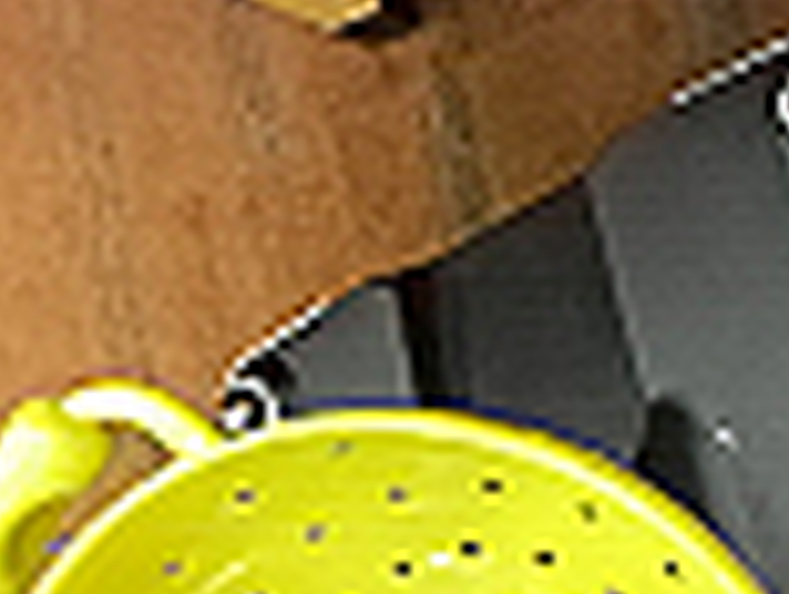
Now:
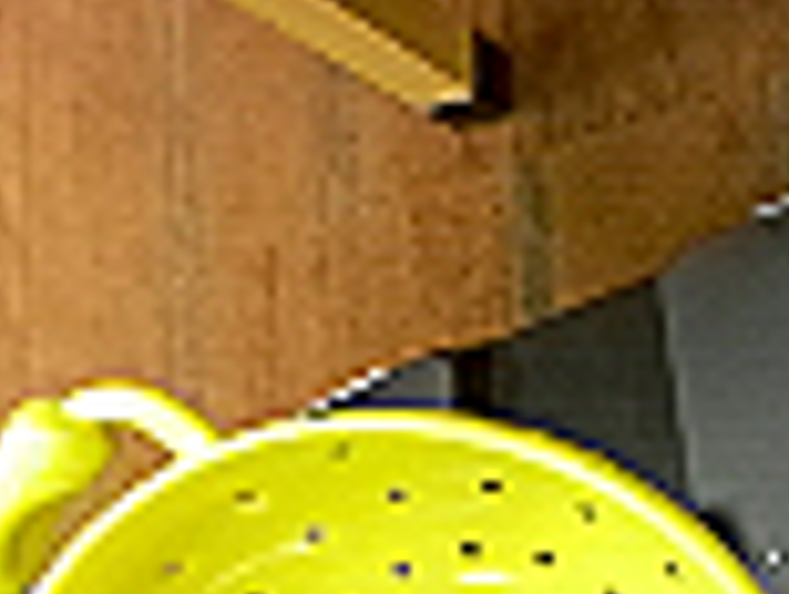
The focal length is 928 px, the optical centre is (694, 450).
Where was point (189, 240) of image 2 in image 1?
[110, 194]
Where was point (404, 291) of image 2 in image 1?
[337, 221]
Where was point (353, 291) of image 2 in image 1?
[286, 228]
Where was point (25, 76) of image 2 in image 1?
out of view
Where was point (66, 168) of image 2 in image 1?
out of view
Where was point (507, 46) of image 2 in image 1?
out of view
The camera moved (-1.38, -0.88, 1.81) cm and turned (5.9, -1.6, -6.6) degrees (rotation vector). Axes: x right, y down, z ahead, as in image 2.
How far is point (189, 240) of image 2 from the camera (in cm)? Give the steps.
Match in image 1: (110, 194)
Lens distortion: small
Corrected for the turn = (110, 194) rotated by (-5.9, 1.6, 6.6) degrees = (186, 237)
Parallax in x = 186 - 189 = -3 px, too small to triangulate
Estimated depth ≈ 130.5 cm
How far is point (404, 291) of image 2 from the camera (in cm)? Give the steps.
Match in image 1: (337, 221)
Lens distortion: small
Corrected for the turn = (337, 221) rotated by (-5.9, 1.6, 6.6) degrees = (396, 285)
Parallax in x = 396 - 404 = -8 px, too small to triangulate
Estimated depth ≈ 110.0 cm
